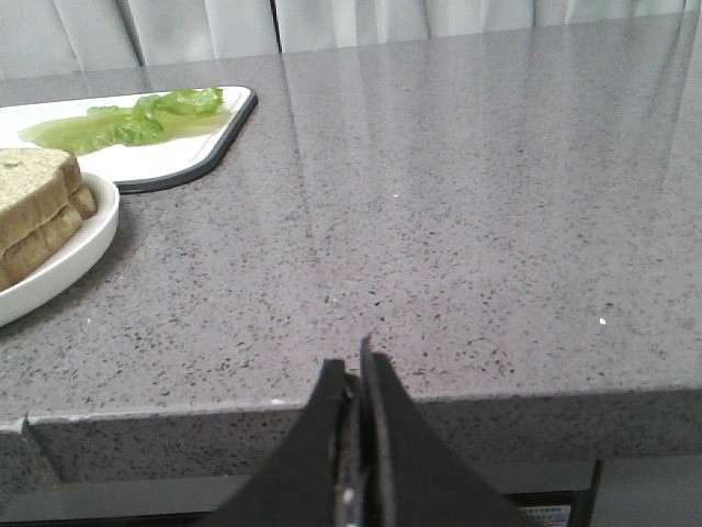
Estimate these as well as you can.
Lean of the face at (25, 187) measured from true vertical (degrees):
88
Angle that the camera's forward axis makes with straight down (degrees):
57
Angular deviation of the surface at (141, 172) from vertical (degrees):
87
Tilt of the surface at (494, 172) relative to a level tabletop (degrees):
0
